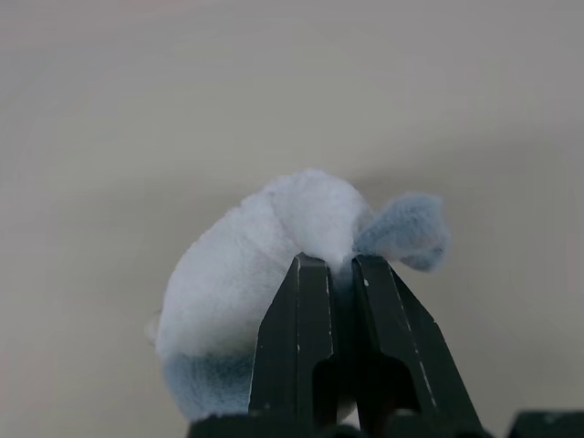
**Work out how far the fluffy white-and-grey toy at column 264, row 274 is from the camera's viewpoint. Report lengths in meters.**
0.100 meters.

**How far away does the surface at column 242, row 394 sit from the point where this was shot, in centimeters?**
9.3 centimeters.

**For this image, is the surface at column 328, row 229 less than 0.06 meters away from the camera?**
Nope.

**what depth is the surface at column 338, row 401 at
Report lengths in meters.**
0.066 meters.

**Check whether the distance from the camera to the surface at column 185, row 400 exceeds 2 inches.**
Yep.

